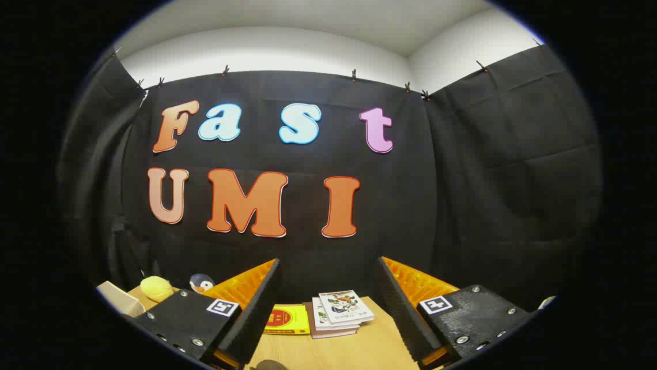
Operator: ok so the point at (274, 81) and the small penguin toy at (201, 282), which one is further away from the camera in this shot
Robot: the point at (274, 81)
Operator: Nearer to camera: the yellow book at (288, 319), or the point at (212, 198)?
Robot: the yellow book at (288, 319)
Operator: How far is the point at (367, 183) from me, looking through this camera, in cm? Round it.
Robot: 85 cm
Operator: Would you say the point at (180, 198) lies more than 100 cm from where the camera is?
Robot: no
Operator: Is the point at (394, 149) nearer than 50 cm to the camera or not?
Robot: no
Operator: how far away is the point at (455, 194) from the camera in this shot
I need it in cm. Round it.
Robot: 84 cm
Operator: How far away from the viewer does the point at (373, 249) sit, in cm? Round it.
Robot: 82 cm
